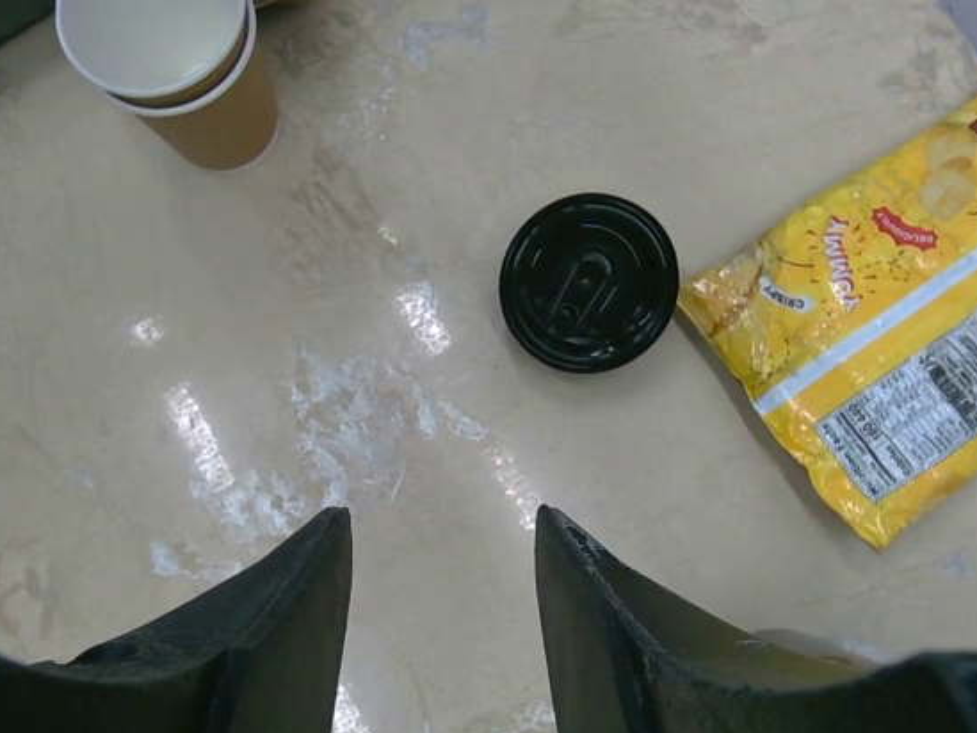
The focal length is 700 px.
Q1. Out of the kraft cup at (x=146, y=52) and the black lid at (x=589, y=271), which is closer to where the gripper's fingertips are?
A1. black lid

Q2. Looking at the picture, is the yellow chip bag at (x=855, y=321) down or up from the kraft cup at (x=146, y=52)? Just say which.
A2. down

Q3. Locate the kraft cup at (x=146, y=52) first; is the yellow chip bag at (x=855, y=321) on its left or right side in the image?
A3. right

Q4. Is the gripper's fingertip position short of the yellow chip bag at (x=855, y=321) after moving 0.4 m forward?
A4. nope

